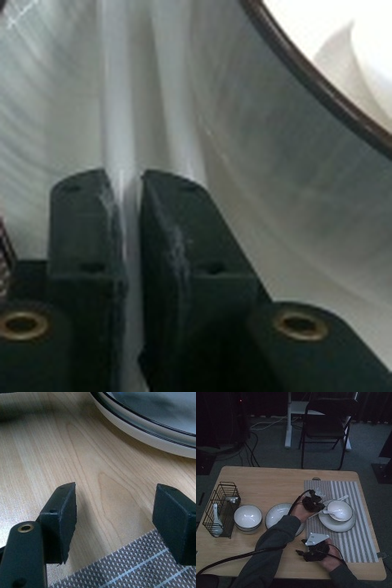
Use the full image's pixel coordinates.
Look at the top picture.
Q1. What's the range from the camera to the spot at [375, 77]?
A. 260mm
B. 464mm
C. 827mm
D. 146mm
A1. D. 146mm

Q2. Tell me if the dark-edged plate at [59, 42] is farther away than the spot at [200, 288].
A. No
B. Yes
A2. B. Yes

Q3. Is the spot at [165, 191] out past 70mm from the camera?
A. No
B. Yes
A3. B. Yes

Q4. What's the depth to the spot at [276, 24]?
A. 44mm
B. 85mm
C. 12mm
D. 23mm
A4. B. 85mm

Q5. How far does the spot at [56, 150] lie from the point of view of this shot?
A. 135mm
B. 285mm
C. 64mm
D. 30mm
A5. A. 135mm

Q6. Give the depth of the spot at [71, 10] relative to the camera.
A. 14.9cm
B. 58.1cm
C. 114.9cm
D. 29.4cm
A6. A. 14.9cm

